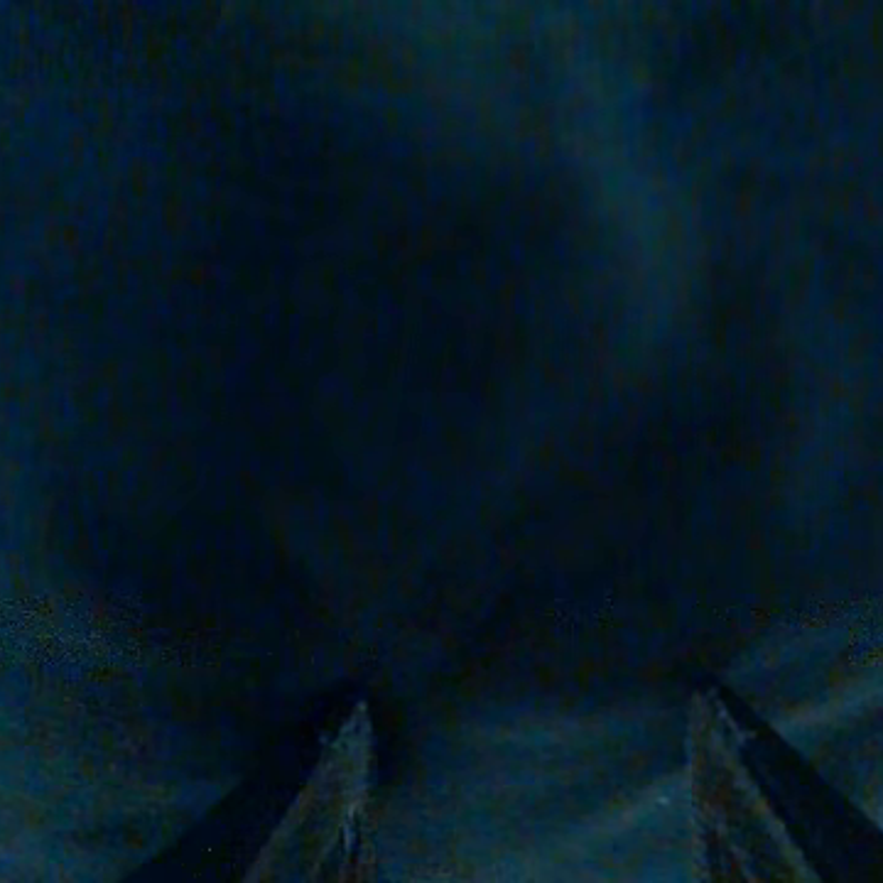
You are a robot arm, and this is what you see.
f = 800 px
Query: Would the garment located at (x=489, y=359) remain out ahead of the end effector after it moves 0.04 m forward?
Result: No
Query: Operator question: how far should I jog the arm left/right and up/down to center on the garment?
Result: Move 0.01 m left and 0.04 m up.
